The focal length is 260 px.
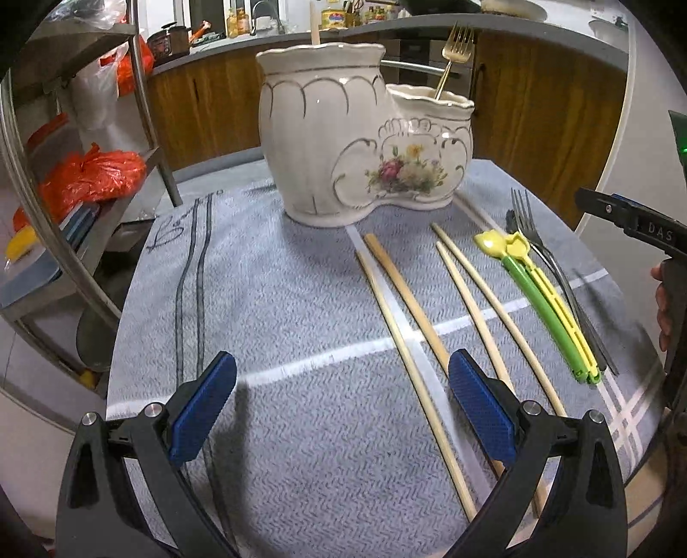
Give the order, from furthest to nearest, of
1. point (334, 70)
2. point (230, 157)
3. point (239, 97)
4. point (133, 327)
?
point (230, 157), point (239, 97), point (133, 327), point (334, 70)

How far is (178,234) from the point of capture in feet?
0.66

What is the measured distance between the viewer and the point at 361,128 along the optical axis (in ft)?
0.45

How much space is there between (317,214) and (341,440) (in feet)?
0.49

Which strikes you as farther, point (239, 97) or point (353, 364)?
point (239, 97)

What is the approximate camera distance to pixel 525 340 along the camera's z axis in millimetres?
131

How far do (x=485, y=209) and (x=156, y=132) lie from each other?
87.2 centimetres

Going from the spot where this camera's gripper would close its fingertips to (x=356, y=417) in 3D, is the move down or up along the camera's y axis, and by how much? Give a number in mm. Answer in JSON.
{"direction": "down", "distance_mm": 28}

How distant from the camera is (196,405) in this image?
73 millimetres

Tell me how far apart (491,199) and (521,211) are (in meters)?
0.04

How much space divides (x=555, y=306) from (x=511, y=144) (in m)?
0.51

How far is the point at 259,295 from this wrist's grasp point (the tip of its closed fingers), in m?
0.06

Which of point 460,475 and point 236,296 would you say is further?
point 236,296

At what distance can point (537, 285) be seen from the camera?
154 mm

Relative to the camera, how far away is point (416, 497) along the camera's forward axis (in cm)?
8.3

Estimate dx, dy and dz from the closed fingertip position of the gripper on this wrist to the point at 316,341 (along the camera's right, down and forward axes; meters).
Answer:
(-0.013, -0.003, 0.008)

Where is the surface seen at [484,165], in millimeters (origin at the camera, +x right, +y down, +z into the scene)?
(192, -154, 290)

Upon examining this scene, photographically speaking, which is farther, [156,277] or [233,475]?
[156,277]

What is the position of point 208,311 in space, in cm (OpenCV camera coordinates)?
(-8.2, 1.9, 14.9)

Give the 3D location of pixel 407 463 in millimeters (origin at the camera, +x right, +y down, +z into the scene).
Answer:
(30, 81, 95)

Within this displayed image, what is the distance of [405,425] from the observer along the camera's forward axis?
0.11m

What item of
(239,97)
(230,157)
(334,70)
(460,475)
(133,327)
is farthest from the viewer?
(230,157)

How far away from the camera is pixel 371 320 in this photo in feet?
0.48

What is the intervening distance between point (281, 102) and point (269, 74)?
0.080 ft

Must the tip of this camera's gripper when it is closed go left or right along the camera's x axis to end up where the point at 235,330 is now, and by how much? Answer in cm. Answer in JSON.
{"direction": "left", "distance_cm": 5.9}

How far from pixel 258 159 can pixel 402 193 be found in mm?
1560

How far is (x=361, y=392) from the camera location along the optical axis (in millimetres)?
119
